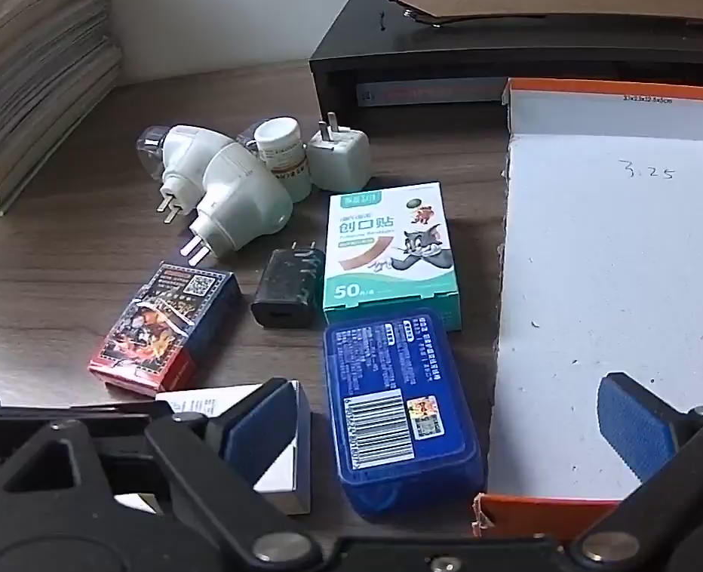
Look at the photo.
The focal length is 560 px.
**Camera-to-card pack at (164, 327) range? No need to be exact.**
31 cm

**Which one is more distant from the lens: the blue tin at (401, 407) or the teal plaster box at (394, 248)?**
The teal plaster box

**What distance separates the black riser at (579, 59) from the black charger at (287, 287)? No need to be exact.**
27 cm

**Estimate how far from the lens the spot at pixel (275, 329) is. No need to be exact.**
32 cm

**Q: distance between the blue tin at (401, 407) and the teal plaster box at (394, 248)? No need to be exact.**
10 cm

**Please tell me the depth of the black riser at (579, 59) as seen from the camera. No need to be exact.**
37 cm

